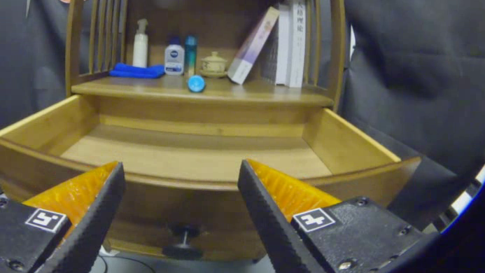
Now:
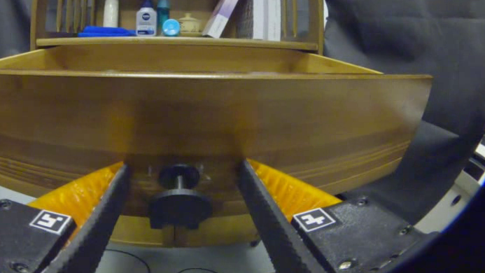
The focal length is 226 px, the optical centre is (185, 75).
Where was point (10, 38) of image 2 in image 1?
[43, 57]
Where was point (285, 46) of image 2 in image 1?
[304, 103]
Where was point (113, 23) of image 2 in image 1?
[143, 60]
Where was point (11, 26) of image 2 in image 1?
[44, 45]
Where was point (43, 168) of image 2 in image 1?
hidden
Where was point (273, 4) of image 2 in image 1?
[297, 49]
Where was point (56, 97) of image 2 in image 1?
hidden
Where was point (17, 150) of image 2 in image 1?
hidden
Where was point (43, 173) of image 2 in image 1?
hidden
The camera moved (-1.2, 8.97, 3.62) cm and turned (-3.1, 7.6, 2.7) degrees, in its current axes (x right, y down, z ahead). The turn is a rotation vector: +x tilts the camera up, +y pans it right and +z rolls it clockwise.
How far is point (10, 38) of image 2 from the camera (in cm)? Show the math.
In image 1: (43, 57)
Lens distortion: too large to triangulate
Depth ≈ 89.0 cm
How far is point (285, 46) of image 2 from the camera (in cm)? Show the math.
In image 1: (304, 103)
Lens distortion: too large to triangulate
Depth ≈ 37.2 cm
